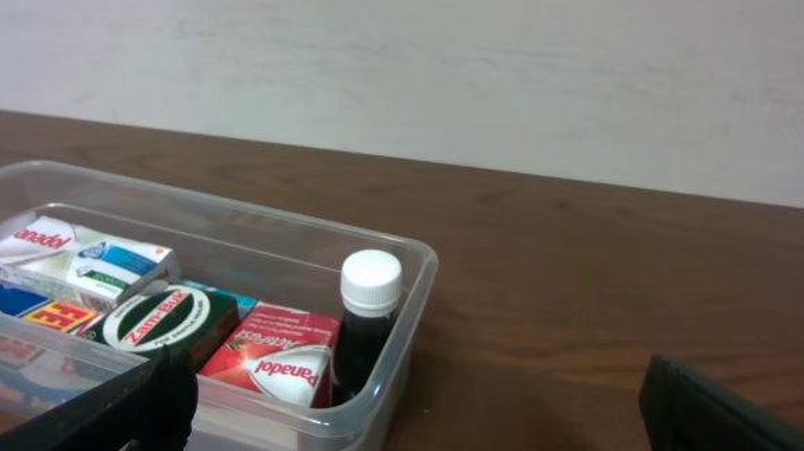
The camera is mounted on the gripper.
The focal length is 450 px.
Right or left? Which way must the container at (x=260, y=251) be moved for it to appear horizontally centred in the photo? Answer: right
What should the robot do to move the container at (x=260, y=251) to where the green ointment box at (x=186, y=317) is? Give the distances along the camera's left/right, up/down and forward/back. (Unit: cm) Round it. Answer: left 3, then down 3, then back 5
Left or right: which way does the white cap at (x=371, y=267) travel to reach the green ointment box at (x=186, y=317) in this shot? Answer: left
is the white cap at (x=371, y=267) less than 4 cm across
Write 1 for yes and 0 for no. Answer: 1
